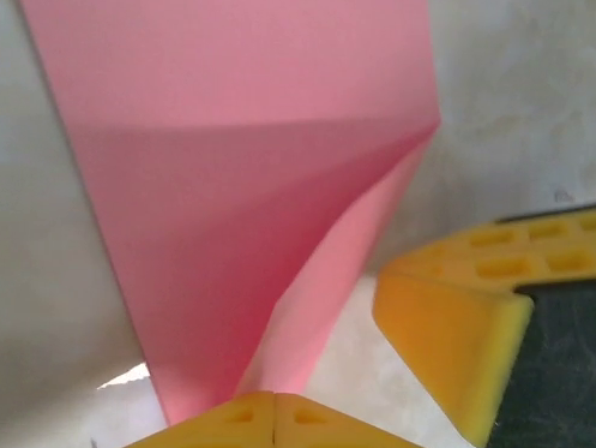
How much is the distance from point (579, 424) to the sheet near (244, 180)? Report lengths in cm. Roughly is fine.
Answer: 8 cm
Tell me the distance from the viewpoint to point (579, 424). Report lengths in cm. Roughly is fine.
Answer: 8 cm
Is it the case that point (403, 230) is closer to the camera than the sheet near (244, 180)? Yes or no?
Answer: No
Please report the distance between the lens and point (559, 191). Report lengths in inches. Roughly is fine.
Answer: 7 in
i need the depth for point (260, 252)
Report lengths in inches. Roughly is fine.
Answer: 5 in
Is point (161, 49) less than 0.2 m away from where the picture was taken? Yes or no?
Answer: Yes
